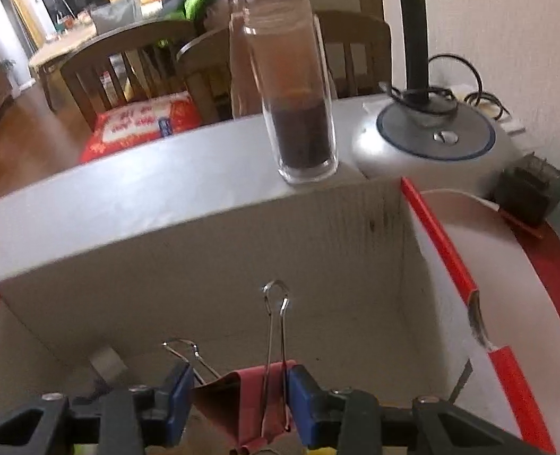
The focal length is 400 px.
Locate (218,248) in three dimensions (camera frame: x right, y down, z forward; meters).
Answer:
(-0.035, 0.012, 0.229)

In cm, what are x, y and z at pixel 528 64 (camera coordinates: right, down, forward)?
(33.7, -23.1, 42.5)

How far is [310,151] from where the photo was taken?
36.7 centimetres

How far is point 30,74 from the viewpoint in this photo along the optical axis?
366.2 centimetres

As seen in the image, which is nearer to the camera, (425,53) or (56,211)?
(425,53)

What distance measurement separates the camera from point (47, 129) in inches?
102.03

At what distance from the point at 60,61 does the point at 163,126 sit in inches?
100.60

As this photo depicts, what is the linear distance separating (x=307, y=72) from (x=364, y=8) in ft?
5.82

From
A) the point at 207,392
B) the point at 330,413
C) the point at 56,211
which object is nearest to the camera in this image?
the point at 330,413

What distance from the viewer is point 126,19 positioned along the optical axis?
6.406 ft

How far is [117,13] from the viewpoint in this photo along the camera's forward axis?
1.94 m

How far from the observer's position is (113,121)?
40.37 inches

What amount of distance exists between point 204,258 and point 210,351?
3.03 inches

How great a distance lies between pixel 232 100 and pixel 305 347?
0.70 meters

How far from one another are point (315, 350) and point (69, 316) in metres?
0.17

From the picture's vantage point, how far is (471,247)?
29.6 centimetres

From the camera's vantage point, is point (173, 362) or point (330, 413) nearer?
point (330, 413)

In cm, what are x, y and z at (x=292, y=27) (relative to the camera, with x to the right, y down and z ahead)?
(1.3, -15.9, 28.5)

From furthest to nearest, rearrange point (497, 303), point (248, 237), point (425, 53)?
point (425, 53)
point (497, 303)
point (248, 237)

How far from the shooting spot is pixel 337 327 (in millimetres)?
265

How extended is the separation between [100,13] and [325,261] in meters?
2.39

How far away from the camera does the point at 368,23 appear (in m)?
0.72

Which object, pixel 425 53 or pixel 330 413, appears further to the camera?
pixel 425 53
